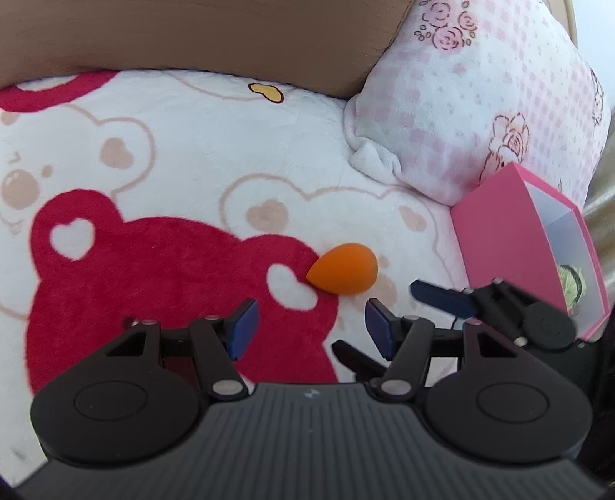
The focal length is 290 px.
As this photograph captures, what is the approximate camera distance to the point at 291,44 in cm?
24.9

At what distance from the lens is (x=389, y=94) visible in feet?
0.869

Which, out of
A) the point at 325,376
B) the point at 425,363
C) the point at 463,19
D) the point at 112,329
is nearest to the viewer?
the point at 425,363

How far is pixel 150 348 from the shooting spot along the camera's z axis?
2.86 inches

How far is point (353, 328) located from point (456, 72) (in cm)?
28.7

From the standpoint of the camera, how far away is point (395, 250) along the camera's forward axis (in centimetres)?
26.6

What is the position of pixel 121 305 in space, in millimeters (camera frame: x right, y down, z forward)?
(-121, 44, 152)

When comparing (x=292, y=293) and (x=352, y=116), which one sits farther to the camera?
(x=352, y=116)

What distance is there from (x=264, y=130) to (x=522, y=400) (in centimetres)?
27.1

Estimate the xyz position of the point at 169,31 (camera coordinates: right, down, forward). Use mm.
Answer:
(-136, -198, 199)

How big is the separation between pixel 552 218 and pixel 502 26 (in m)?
0.335

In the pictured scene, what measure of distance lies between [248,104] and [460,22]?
257 mm

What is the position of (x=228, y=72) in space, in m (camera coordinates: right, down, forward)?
(-0.089, -0.178, 0.265)

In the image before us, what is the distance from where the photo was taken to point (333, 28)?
23.8 centimetres

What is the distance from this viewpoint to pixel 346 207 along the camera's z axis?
0.261m

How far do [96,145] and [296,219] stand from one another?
18.9cm

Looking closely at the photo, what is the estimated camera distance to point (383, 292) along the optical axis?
241mm

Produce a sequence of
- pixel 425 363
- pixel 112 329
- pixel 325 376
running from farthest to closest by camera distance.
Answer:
pixel 325 376, pixel 112 329, pixel 425 363

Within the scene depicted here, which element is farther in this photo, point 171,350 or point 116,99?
point 116,99

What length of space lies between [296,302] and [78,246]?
6.55 inches

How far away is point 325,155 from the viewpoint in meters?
0.277

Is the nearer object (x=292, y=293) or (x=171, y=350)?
(x=171, y=350)

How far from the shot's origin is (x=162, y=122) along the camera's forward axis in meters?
0.217
